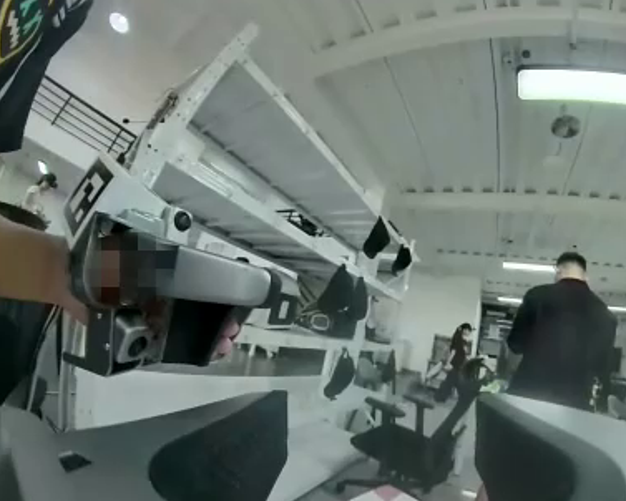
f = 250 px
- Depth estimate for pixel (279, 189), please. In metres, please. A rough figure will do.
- 1.70 metres.
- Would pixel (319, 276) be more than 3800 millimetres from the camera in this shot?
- No.
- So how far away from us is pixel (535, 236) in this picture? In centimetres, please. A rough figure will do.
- 263 centimetres.
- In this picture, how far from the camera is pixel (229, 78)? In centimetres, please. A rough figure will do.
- 85 centimetres.
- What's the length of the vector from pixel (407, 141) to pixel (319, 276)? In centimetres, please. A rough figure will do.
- 156 centimetres.
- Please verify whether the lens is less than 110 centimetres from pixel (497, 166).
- No.
